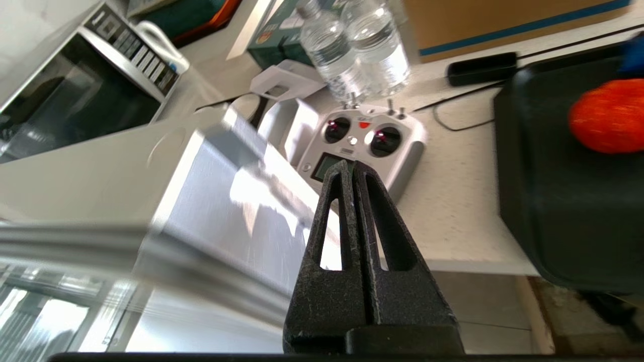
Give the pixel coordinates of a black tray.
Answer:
[543, 210]

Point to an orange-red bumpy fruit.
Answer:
(609, 116)

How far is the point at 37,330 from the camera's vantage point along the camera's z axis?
0.59 metres

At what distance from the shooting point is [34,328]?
1.937 ft

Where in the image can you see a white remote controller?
[362, 138]

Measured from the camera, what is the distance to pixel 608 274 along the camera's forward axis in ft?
1.03

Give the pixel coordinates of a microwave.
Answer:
(75, 95)

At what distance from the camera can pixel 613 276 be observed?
0.31 m
